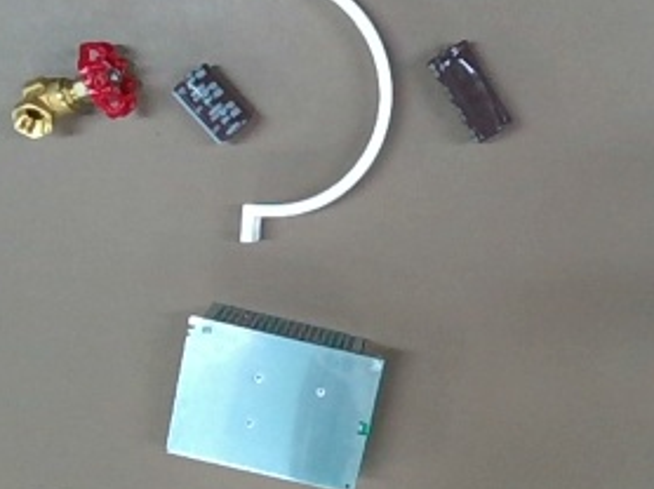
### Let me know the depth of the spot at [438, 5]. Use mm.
582 millimeters

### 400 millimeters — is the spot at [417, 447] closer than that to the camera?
No

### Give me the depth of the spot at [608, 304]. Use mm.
611 millimeters

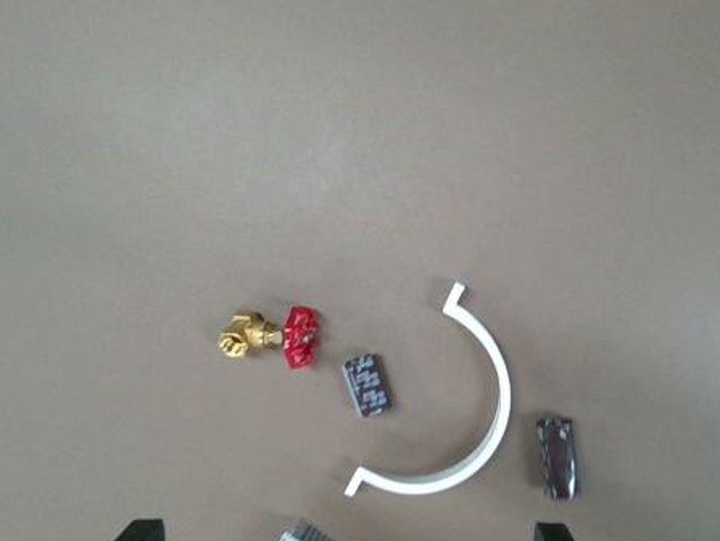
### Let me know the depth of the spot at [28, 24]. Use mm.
563 millimeters

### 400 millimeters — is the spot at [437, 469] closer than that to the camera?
No

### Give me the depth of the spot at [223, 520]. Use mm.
547 millimeters

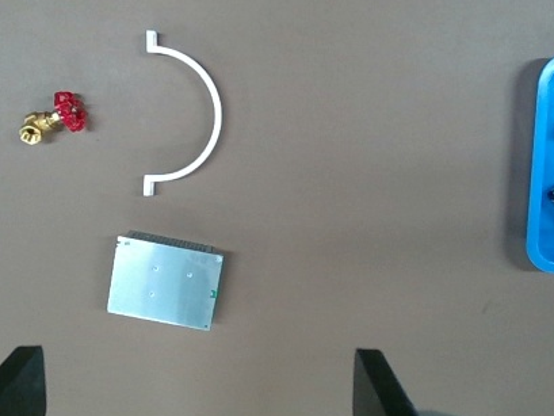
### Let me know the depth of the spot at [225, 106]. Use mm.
638 millimeters

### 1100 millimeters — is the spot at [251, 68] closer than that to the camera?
Yes

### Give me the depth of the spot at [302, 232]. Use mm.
674 millimeters

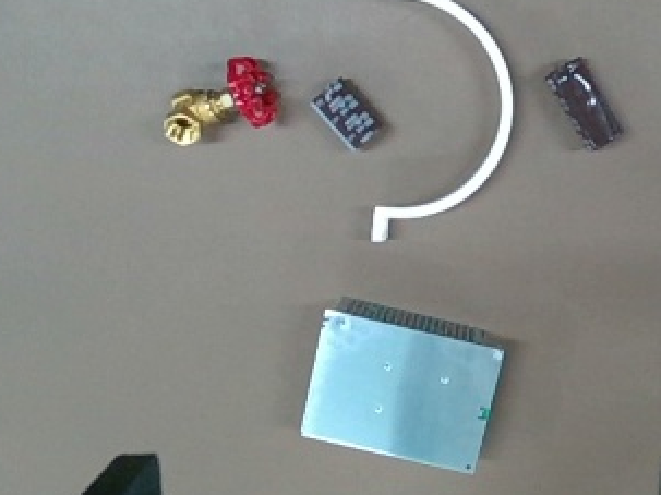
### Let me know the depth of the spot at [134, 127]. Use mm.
644 millimeters

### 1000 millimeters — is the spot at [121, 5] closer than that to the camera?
Yes

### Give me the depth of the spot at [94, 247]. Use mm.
671 millimeters

